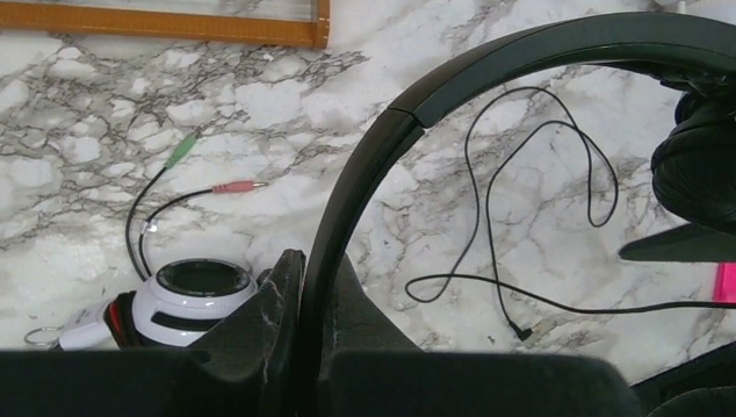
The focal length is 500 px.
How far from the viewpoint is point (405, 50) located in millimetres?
472

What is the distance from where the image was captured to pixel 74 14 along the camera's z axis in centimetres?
38.3

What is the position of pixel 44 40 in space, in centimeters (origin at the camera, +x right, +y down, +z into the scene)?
(-26.8, -13.9, 39.7)

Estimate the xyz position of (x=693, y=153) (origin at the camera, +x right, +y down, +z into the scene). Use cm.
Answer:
(8.0, -1.3, 12.6)

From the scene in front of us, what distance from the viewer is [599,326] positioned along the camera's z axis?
0.507 m

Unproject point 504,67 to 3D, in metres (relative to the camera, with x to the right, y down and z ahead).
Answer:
(0.026, -0.027, 0.097)

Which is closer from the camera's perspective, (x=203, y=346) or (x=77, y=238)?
(x=203, y=346)

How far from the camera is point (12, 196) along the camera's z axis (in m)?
0.386

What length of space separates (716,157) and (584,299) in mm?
416

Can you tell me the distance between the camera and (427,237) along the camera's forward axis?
468 millimetres

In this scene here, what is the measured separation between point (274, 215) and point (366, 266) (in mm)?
94

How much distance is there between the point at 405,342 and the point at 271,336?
2.2 cm

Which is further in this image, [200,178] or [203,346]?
[200,178]

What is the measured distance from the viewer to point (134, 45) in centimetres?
41.4

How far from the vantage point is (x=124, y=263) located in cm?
40.4

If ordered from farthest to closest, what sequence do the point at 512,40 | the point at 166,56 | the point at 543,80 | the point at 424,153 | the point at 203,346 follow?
the point at 543,80 > the point at 424,153 > the point at 166,56 > the point at 512,40 > the point at 203,346

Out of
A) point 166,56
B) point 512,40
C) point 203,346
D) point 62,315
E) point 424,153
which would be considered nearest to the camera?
point 203,346

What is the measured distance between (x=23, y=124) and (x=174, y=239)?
152 mm

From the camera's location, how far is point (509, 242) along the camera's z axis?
1.599 ft

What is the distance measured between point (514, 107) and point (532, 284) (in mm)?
172

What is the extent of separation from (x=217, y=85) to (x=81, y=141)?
0.396ft

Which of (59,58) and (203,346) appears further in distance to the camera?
(59,58)

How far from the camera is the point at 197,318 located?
1.077 ft
